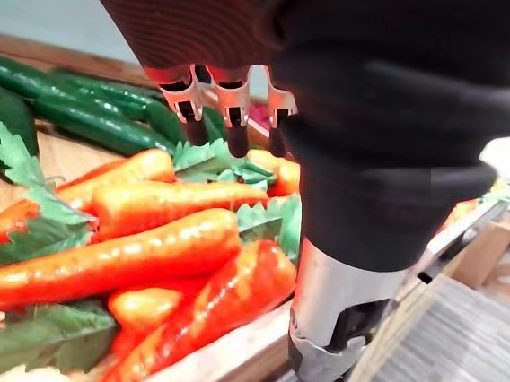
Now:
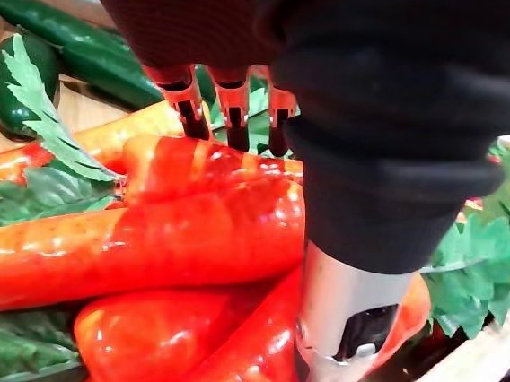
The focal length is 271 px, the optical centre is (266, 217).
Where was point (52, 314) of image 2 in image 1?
[92, 300]
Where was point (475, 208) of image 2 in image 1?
hidden
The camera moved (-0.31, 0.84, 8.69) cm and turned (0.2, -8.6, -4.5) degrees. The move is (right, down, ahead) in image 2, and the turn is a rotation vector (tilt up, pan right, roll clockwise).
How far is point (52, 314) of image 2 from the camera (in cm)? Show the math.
Match in image 1: (92, 300)
Lens distortion: small
Corrected for the turn = (92, 300) rotated by (-0.2, 8.6, 4.5) degrees = (139, 283)
Disparity in x = 139 - 52 = 87 px
Pixels from centre = 139 - 266 = -127 px
Depth = (focal length * move right - pixels from centre * move ahead) / disparity = (271 * (-0.31) - (-127) * 8.69) / 87 = (-84.01 - (-1103.63)) / 87 = 1019.62 / 87 = 11.7 cm
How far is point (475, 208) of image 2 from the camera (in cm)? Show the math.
Match in image 1: hidden, so can't triangulate
Depth by eye: about 15.4 cm
